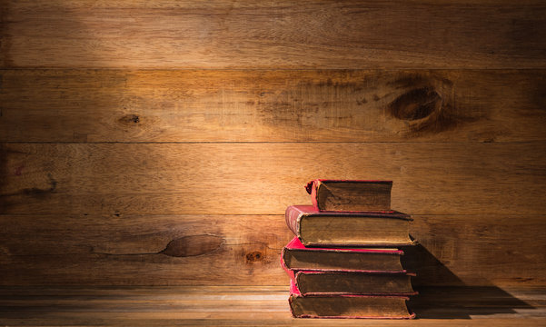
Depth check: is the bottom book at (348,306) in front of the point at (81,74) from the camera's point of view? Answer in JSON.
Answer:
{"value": true}
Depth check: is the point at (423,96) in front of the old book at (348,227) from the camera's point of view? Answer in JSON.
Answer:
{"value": false}
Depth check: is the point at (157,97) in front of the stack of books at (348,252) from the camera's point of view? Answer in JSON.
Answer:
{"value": false}
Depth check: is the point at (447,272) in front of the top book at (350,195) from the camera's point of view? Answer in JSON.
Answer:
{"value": false}
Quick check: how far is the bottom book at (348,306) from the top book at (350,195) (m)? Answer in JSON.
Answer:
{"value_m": 0.119}
